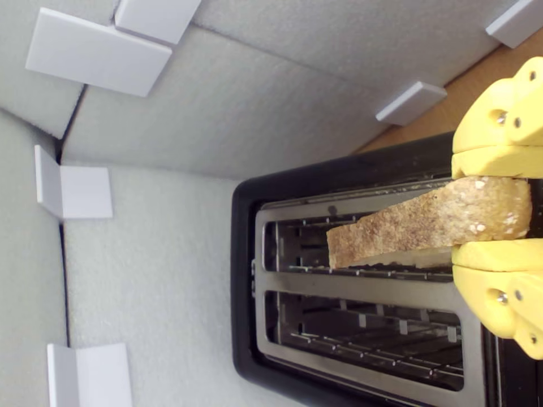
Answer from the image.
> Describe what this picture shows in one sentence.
A yellow gripper holds a piece of bread over a black and silver toaster, with grey panels joined by white pieces around it.
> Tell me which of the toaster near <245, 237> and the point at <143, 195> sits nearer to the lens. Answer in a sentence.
Comparing the toaster near <245, 237> and the point at <143, 195>, the smaller distance from the camera belongs to the toaster near <245, 237>.
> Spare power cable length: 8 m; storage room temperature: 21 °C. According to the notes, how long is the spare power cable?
8 m
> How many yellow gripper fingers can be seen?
There are two yellow gripper fingers.
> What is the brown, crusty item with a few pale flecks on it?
It is a piece of bread.
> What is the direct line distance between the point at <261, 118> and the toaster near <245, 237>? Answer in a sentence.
The distance from the point at <261, 118> to the toaster near <245, 237> is 6.9in.
